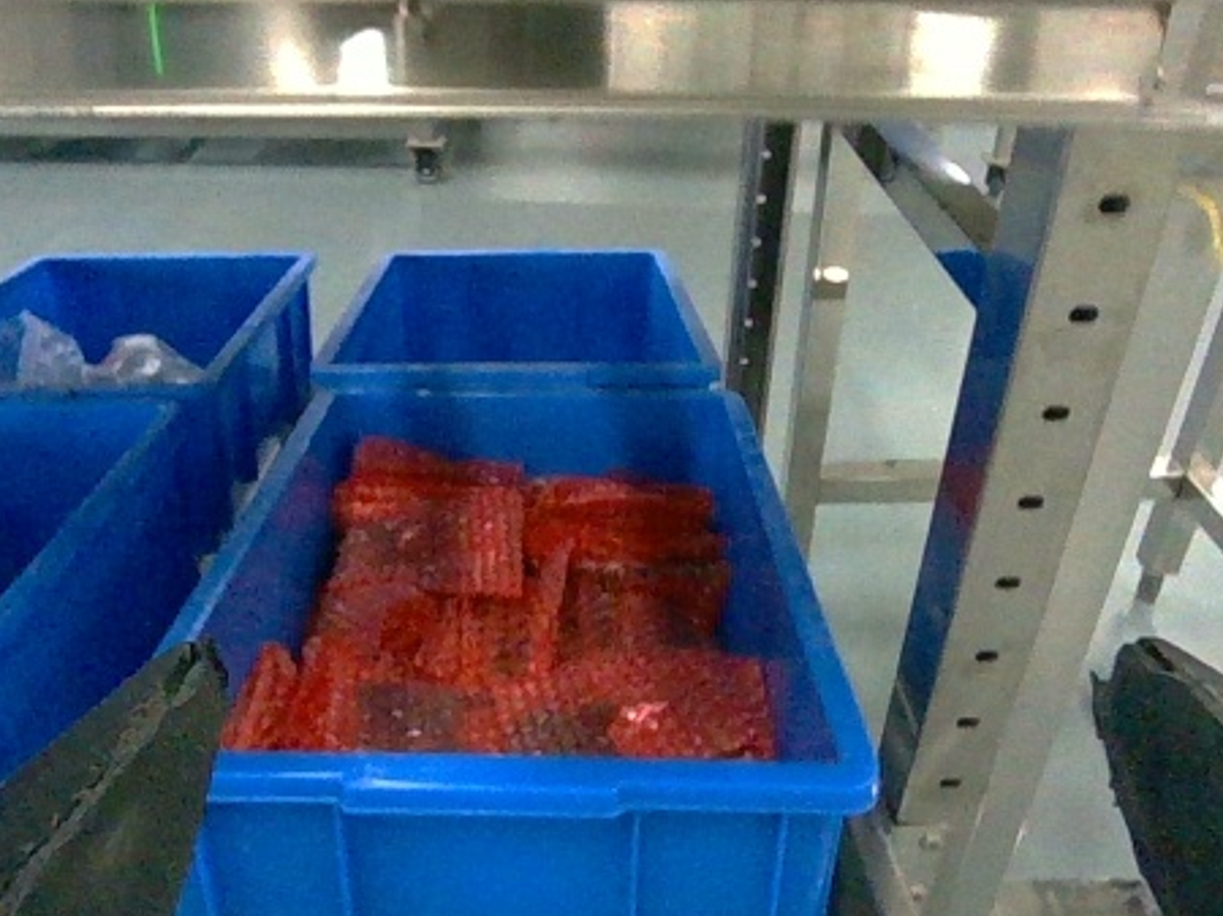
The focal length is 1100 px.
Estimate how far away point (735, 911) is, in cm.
51.4
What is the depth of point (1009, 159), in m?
0.461
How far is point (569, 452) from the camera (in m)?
0.920
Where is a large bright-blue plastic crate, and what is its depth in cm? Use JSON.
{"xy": [438, 319], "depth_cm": 135.8}
